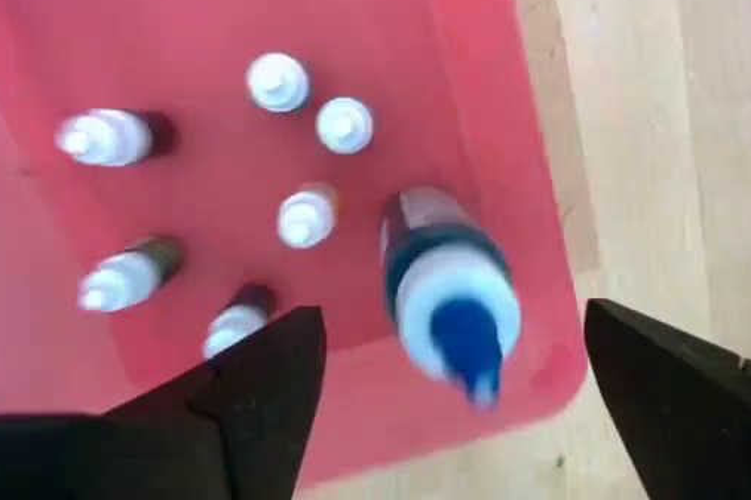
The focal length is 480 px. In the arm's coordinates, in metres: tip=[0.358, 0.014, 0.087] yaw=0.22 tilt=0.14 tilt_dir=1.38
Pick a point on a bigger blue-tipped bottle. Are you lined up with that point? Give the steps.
Bigger blue-tipped bottle: at (447, 300)
Where the gripper would land: (458, 316)
Gap right in the image ≈ -0.003 m
Gap up in the image ≈ 0.005 m
Image right, in the arm's axes = (cos(yaw), sin(yaw)) = (cos(0.22), sin(0.22)) = (0.976, 0.218)
Image up, in the arm's axes = (-sin(yaw), cos(yaw)) = (-0.218, 0.976)
Move = gap right * image right + gap up * image up = -0.003 * (0.976, 0.218) + 0.005 * (-0.218, 0.976) = (-0.004, 0.004) m
Target = tip + move = (0.358, 0.014) + (-0.004, 0.004) = (0.354, 0.018) m
Length of the move = sqrt((-0.004)^2 + 0.004^2) = 0.006 m
Lined up (within 0.02 m)? 0.006 < 0.02, so yes
